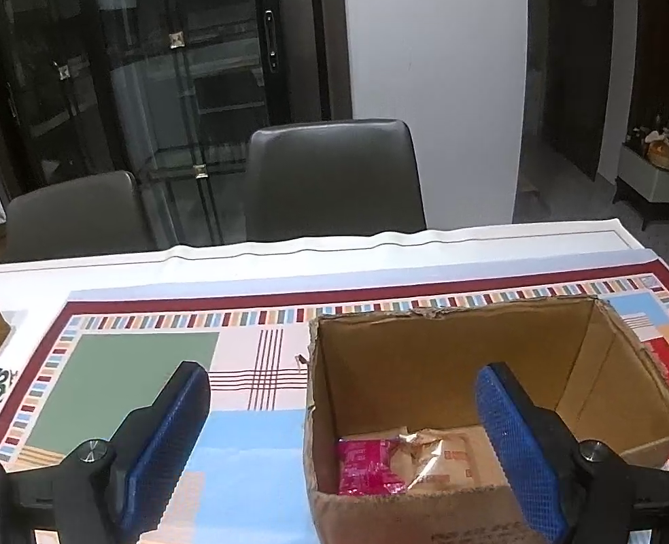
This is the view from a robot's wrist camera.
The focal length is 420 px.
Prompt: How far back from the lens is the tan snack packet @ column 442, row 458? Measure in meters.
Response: ~0.299 m

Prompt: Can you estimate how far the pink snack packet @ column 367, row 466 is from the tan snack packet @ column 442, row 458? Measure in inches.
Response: ~2.4 in

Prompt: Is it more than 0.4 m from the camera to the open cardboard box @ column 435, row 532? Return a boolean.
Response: false

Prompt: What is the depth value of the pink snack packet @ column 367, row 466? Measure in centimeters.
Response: ~30.8 cm

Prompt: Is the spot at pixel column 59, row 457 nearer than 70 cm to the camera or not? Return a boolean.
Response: true

